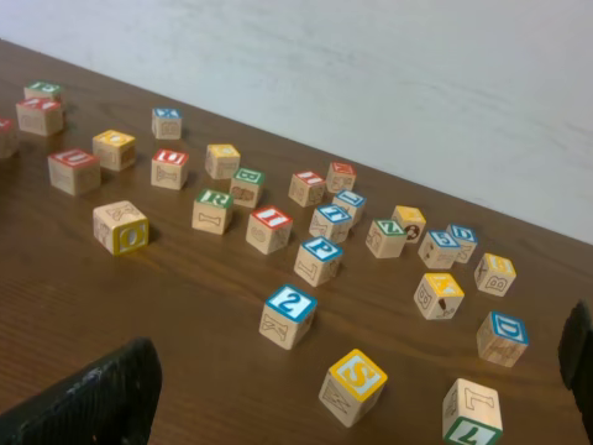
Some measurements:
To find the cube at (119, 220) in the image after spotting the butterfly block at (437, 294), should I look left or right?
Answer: left
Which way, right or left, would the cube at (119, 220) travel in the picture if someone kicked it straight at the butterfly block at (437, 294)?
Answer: right
